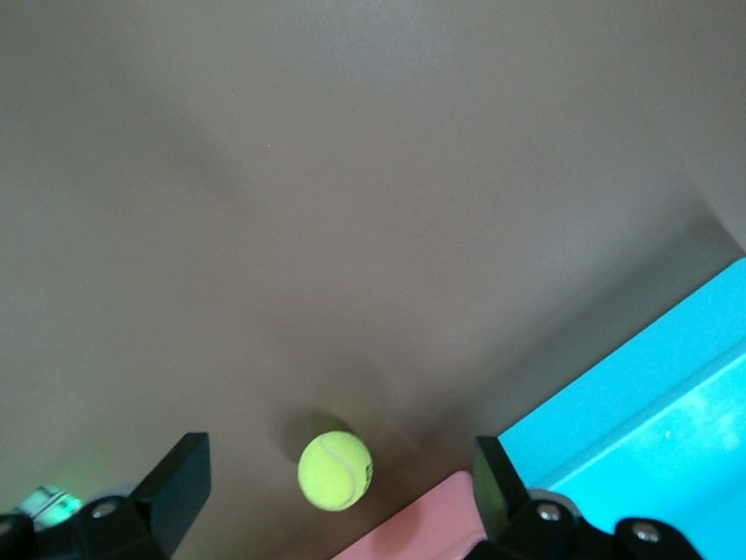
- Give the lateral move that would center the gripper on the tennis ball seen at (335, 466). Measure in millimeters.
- Left by 21 mm
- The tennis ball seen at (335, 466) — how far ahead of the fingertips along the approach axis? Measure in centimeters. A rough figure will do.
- 20 cm
